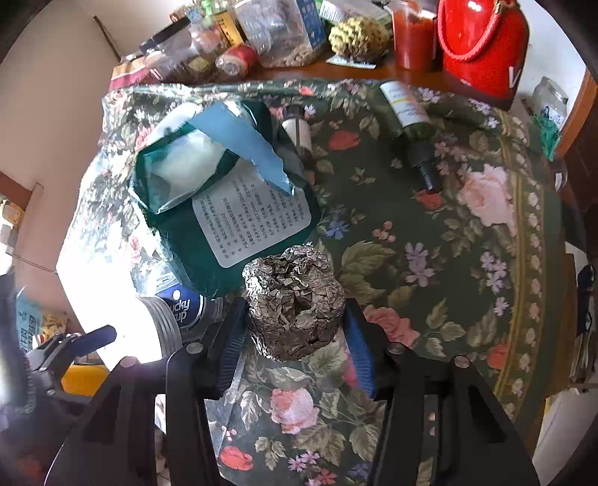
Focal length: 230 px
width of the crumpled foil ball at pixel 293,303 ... 47 millimetres
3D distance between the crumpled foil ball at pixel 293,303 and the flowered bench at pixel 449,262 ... 104 millimetres
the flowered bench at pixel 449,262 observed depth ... 124 millimetres
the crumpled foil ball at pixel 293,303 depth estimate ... 103 millimetres
